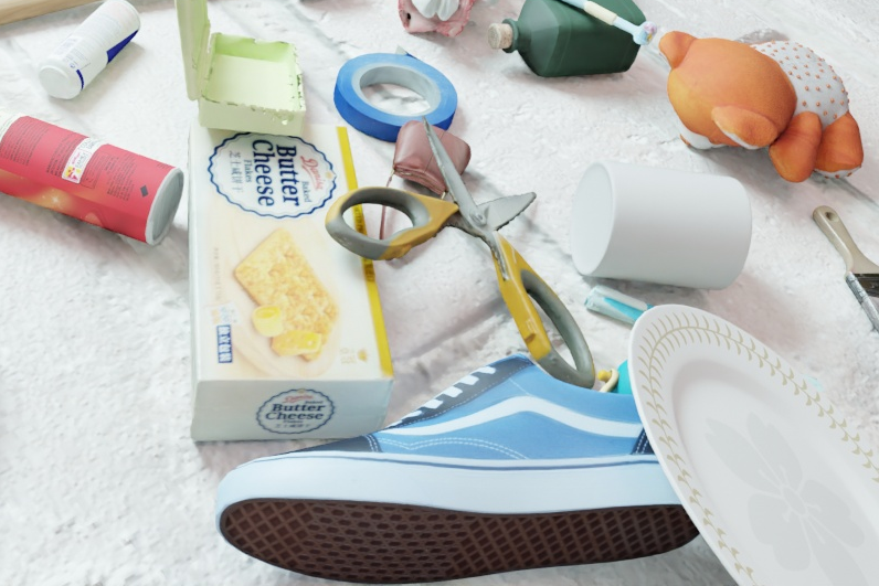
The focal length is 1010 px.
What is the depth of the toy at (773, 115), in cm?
82.9
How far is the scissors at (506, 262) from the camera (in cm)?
64.0
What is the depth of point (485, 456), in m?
0.471
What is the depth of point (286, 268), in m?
0.569
